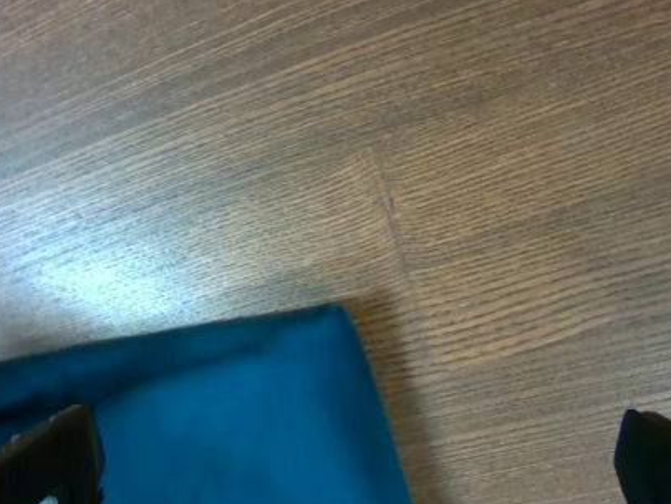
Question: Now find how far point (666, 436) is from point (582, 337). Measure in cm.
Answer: around 14.1 cm

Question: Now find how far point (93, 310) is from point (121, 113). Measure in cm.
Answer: around 9.5 cm

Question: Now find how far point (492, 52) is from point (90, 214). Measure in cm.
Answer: around 19.8 cm

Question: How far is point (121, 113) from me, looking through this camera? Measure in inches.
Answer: around 10.1 in

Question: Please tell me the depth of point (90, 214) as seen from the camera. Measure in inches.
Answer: around 10.4 in

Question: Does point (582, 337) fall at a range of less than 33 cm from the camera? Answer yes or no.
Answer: yes

